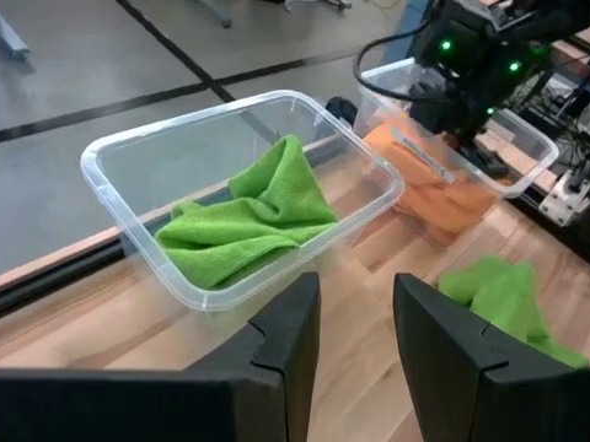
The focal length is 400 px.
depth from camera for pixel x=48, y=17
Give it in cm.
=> 227.5 centimeters
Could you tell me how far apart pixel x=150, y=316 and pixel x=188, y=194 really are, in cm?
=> 13.6 centimeters
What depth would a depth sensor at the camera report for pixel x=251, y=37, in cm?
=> 267.2 centimeters
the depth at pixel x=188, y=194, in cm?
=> 45.6 centimeters
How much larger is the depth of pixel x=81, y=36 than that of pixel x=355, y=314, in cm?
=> 177.9 centimeters
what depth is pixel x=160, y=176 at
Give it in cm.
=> 40.8 centimeters
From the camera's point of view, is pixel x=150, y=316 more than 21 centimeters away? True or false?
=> True
